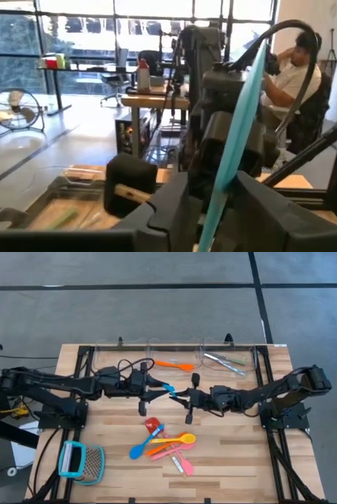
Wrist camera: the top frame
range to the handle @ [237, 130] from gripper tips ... 3 cm.
